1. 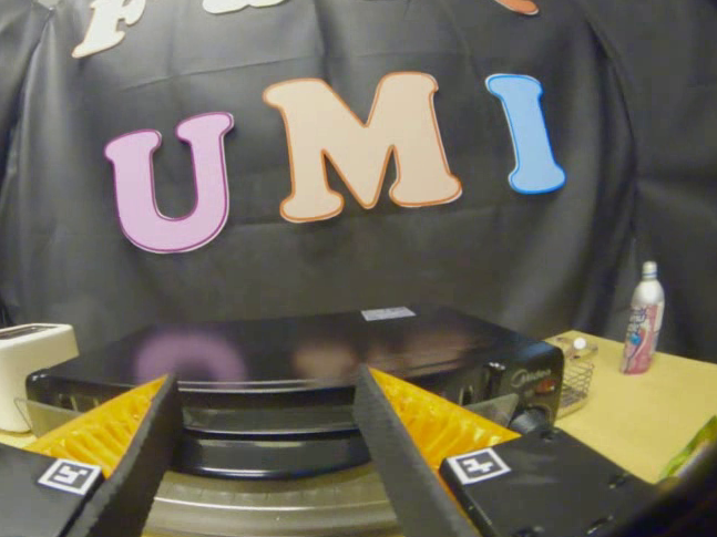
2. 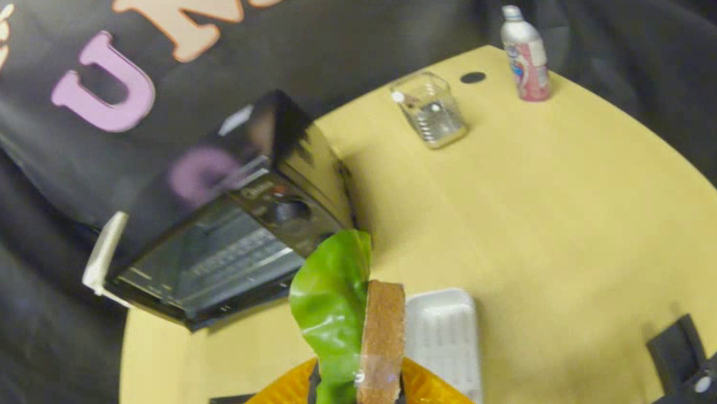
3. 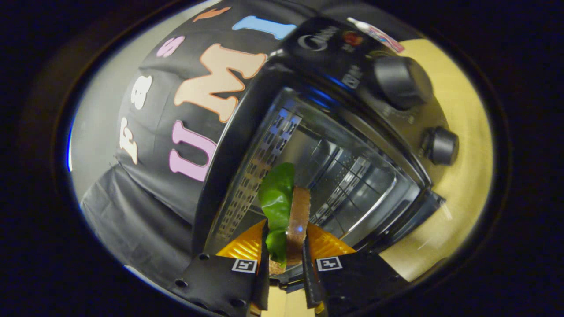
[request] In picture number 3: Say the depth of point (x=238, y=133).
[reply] 77 millimeters.
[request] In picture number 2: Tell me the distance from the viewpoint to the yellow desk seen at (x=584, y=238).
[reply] 289 millimeters.
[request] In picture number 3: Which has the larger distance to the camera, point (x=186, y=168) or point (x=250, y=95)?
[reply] Point (x=186, y=168).
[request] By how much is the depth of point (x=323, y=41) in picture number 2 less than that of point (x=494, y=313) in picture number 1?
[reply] 97 millimeters.
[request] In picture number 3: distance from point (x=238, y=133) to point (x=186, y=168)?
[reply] 721 millimeters.
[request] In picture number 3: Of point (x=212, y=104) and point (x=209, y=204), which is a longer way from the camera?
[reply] Point (x=212, y=104).
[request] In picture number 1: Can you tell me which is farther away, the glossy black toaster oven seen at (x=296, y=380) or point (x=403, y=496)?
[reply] The glossy black toaster oven seen at (x=296, y=380).
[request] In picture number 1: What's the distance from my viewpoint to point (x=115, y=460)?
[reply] 72 millimeters.
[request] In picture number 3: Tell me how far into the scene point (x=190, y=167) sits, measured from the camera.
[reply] 612 millimeters.
